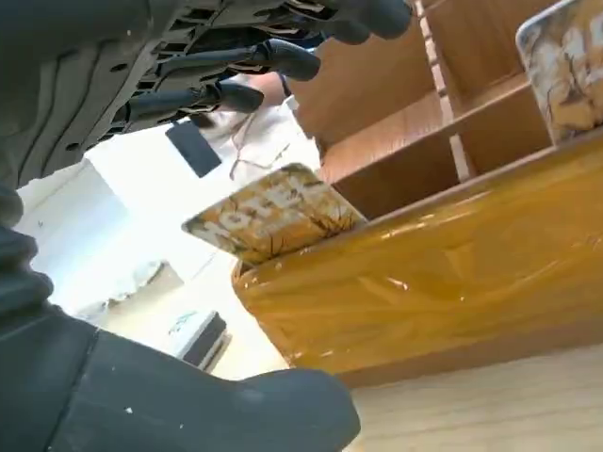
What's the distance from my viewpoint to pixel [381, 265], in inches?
5.3 inches
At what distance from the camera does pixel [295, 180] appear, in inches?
4.8 inches
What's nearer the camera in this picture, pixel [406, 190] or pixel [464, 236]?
pixel [464, 236]
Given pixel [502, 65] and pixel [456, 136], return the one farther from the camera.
pixel [502, 65]
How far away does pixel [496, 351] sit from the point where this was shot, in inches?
5.5 inches
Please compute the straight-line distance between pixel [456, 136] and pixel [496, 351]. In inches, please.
3.0 inches
